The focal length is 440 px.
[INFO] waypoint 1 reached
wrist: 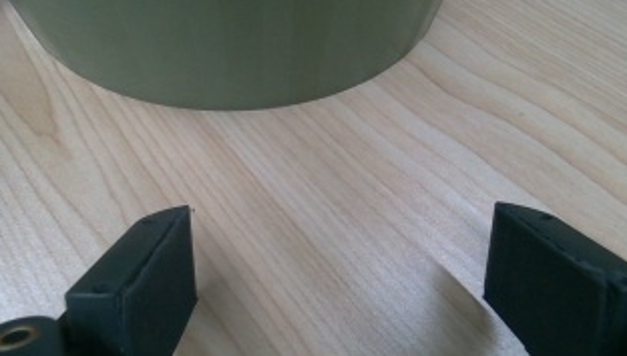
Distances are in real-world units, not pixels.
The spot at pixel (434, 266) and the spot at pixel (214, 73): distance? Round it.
Roughly 8 cm.
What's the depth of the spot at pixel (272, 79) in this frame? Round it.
The spot at pixel (272, 79) sits about 13 cm away.
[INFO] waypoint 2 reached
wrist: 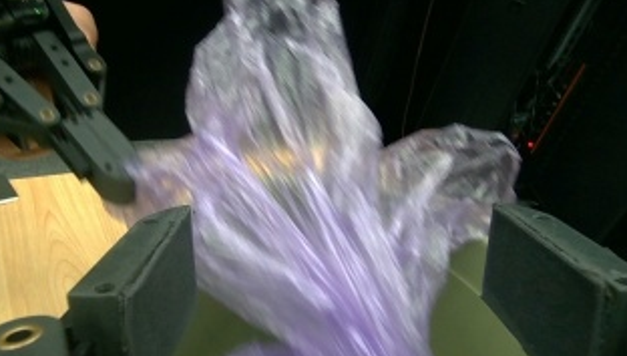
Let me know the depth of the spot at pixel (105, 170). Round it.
The camera is 18 cm from the spot at pixel (105, 170).
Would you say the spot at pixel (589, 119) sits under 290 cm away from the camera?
Yes
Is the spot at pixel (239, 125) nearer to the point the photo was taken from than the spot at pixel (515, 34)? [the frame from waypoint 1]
Yes
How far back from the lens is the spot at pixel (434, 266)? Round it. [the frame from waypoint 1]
The camera is 11 cm from the spot at pixel (434, 266).
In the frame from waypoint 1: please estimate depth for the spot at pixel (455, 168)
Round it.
Estimated at 13 cm.
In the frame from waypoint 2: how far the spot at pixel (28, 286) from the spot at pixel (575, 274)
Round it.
Roughly 43 cm in a straight line.
